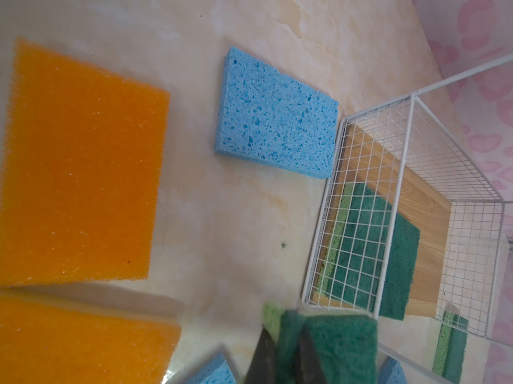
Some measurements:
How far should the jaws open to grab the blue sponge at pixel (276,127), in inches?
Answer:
Around 3.1 inches
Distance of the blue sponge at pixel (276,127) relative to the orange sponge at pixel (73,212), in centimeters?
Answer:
Around 14.8 centimeters
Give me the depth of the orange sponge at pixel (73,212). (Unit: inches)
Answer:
Around 4.9 inches
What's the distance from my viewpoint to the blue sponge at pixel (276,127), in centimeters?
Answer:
Around 20.0 centimeters
